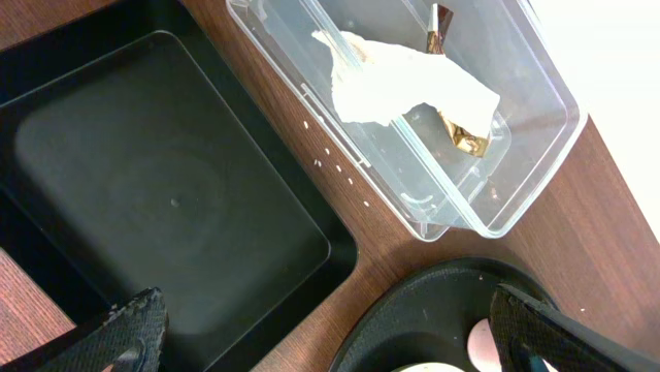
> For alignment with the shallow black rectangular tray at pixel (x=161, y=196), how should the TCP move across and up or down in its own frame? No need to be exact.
The alignment correction needed for the shallow black rectangular tray at pixel (x=161, y=196) in the gripper frame is 138 mm left and 55 mm down.
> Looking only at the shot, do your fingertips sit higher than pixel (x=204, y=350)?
Yes.
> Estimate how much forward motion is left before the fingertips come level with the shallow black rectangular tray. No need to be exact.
It's 170 mm.
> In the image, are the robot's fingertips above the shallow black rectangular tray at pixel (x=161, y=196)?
No.
